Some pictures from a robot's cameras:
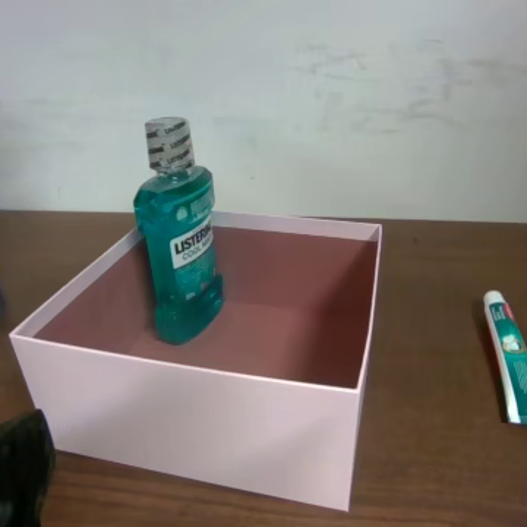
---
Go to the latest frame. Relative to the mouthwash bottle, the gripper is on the right.
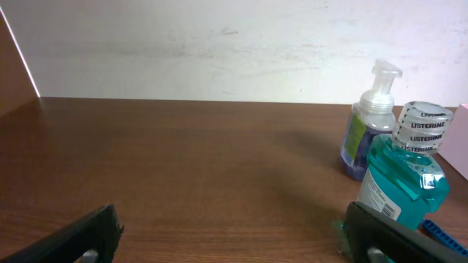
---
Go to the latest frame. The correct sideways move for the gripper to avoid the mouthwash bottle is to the left.
